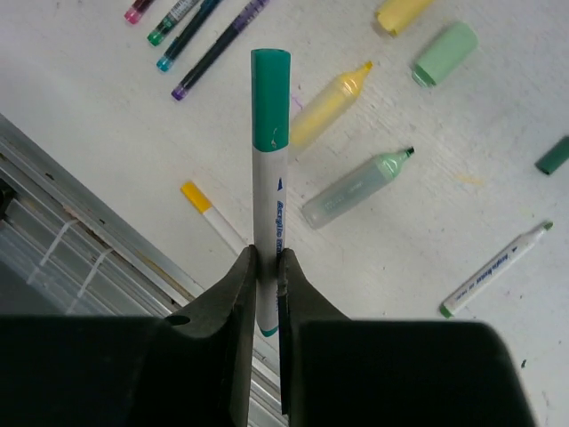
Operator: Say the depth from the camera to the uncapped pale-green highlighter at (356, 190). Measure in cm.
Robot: Approx. 28.2 centimetres
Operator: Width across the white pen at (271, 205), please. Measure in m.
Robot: Approx. 0.012 metres
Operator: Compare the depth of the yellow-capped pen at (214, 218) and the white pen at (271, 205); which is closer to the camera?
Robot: The white pen
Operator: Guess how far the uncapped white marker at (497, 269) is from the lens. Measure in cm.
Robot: Approx. 28.4 centimetres
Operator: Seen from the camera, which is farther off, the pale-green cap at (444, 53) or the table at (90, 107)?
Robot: The table
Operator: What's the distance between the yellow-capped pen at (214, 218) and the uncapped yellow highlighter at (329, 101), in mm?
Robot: Approx. 141 millimetres
